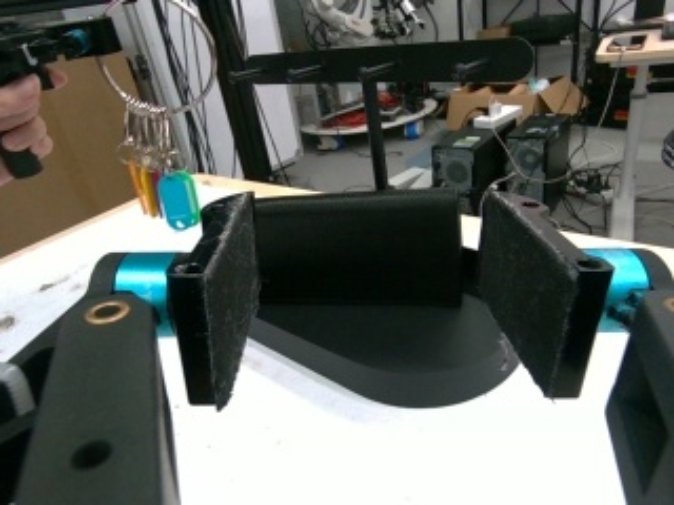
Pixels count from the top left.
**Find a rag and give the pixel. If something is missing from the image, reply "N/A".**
N/A

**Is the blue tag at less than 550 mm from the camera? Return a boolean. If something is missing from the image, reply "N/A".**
true

